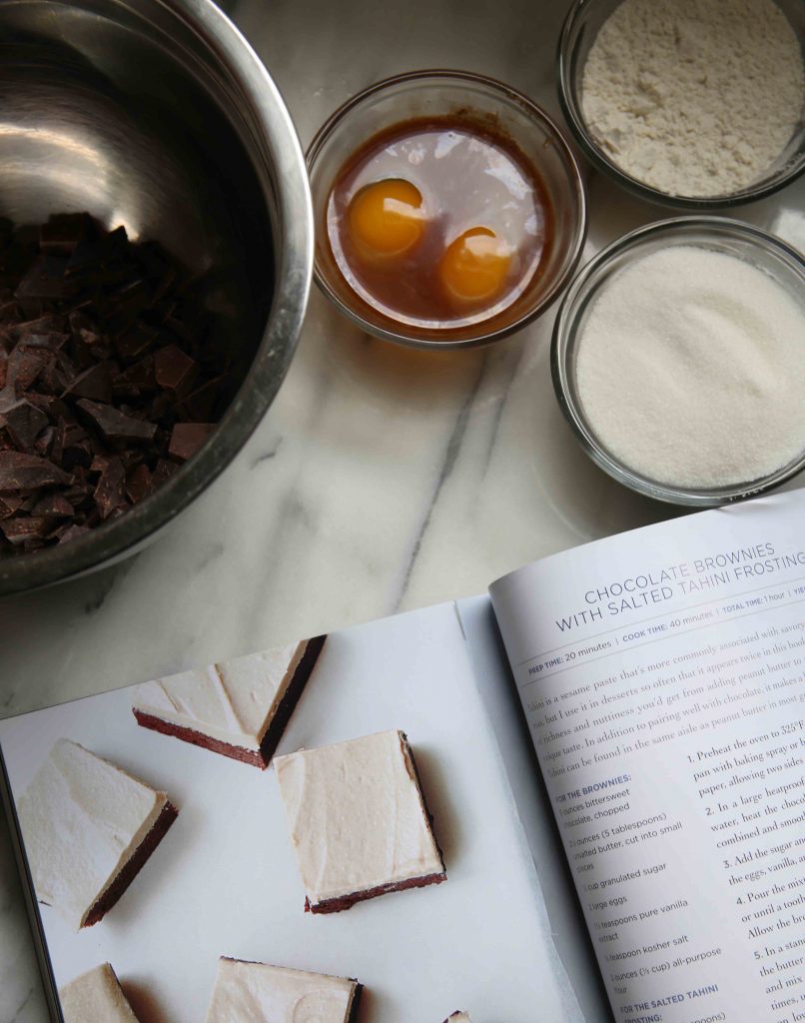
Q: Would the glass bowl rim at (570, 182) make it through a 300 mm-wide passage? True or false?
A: true
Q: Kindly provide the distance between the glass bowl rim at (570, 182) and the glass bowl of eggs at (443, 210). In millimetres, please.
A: 54 mm
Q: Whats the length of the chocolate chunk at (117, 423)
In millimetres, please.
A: 33 mm
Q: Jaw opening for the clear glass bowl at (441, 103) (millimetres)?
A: 118 mm
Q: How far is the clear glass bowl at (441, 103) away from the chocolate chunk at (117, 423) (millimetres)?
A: 196 mm
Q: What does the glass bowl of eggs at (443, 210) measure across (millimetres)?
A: 118 mm
